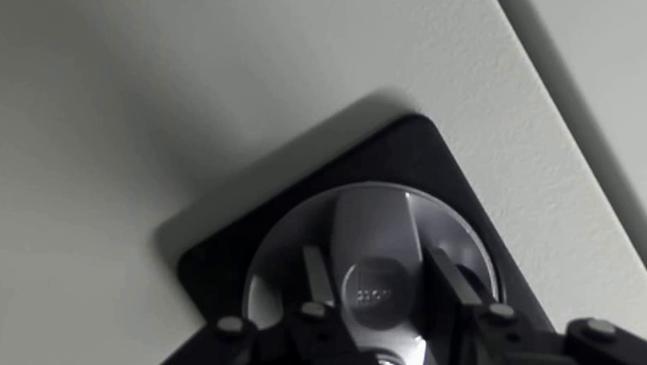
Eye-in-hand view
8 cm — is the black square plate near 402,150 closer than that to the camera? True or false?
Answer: false
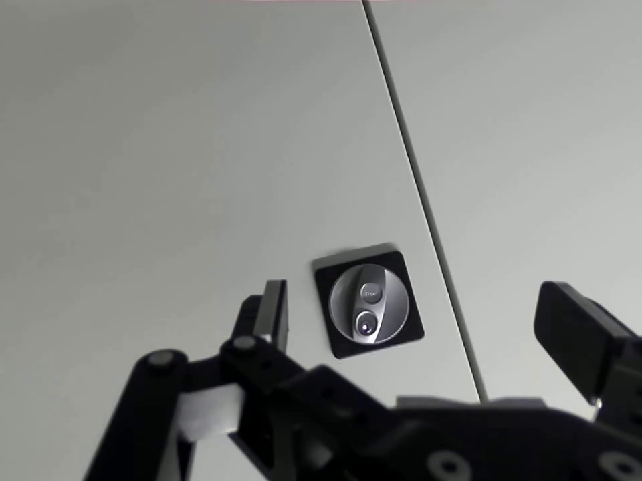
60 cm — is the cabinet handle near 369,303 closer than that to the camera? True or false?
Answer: true
